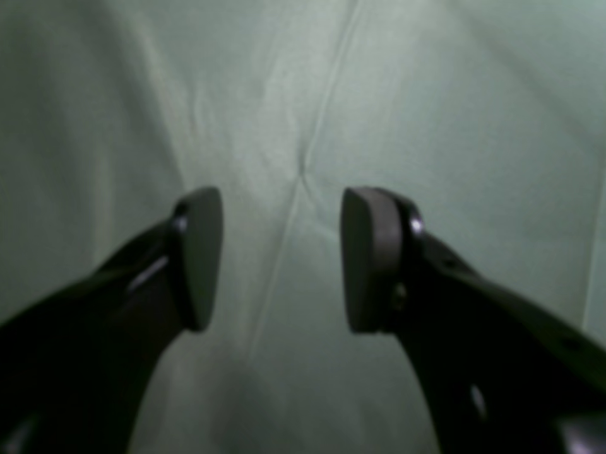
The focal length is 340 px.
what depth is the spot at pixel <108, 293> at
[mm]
67 mm
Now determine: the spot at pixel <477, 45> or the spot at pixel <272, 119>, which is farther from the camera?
The spot at pixel <477, 45>
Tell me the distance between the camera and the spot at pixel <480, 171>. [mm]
274 mm
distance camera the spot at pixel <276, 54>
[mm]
261 mm
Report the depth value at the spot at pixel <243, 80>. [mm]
253 mm
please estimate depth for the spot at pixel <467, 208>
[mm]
267 mm
